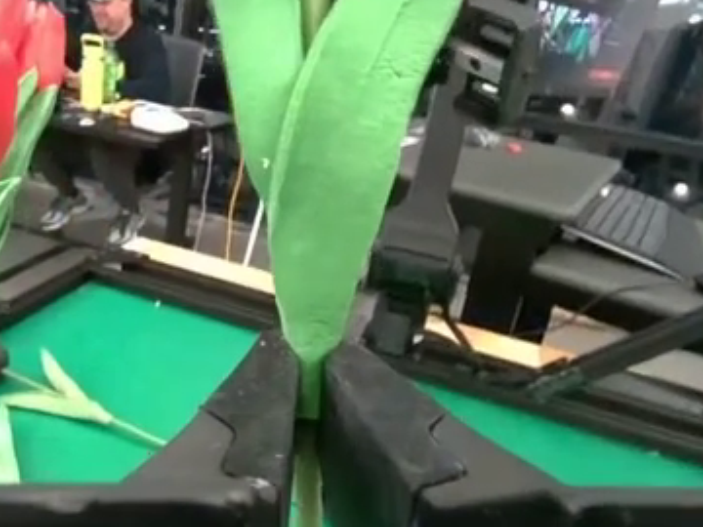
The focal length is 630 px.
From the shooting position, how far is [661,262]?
0.980 meters

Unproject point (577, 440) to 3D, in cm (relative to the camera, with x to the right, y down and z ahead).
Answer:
(20.9, 16.7, 64.2)

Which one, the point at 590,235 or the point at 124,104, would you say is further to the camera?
the point at 124,104

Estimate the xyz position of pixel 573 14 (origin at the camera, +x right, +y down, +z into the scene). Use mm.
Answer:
(355, -407, 1087)

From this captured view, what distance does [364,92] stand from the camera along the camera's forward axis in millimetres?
92

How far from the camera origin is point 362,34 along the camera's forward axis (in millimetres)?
91

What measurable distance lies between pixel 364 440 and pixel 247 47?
0.196ft

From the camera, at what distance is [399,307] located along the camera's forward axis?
674 mm

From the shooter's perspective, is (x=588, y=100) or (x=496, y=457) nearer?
(x=496, y=457)

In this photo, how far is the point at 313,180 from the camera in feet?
0.309

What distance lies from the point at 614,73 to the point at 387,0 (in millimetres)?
1394

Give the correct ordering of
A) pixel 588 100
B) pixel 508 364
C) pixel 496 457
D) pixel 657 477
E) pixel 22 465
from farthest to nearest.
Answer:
pixel 588 100, pixel 508 364, pixel 657 477, pixel 22 465, pixel 496 457

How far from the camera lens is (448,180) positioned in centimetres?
63.8

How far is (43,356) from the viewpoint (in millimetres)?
550

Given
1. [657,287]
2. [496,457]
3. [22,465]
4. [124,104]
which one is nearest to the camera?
[496,457]

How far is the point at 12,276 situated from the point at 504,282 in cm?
67.2

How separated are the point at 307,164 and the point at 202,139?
2.107m

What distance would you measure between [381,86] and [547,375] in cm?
61.7

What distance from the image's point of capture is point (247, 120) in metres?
0.097

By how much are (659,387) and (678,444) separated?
138mm

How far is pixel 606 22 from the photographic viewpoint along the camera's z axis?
1.199 metres

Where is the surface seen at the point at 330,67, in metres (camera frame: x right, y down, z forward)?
(-0.003, -0.028, 0.092)

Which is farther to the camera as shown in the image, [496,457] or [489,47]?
[489,47]
